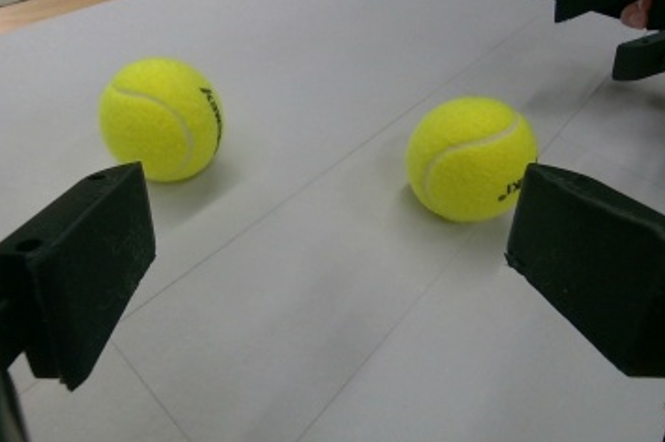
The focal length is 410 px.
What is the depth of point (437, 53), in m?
0.36
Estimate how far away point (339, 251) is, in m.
0.22
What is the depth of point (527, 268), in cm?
9.0
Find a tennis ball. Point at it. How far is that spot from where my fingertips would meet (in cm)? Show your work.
Where the fingertips would meet: pixel (323, 199), depth ~ 10.8 cm
Tennis ball: pixel (160, 107), depth ~ 19.9 cm
Forward = object depth - fingertip depth = 19.9 - 10.8 = 9.1 cm
Right of the fingertips ~ -7.6 cm
Down from the fingertips ~ -4.9 cm
Straight-line distance = sqrt(forward**2 + right**2 + down**2) = sqrt(9.1**2 + (-7.6)**2 + (-4.9)**2) = 12.8 cm
